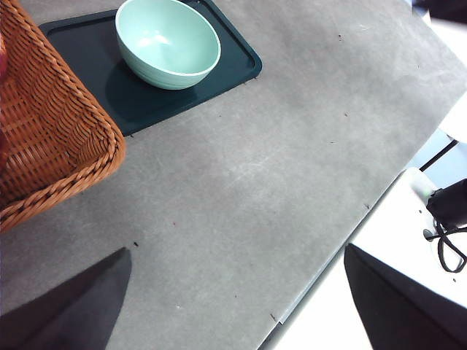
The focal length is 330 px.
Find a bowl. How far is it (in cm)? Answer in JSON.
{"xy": [169, 44], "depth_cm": 44.0}
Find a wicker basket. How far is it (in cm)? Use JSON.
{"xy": [67, 145], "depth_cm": 32.0}
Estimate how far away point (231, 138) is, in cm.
42.7
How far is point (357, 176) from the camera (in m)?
0.491
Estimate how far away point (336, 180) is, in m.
0.470
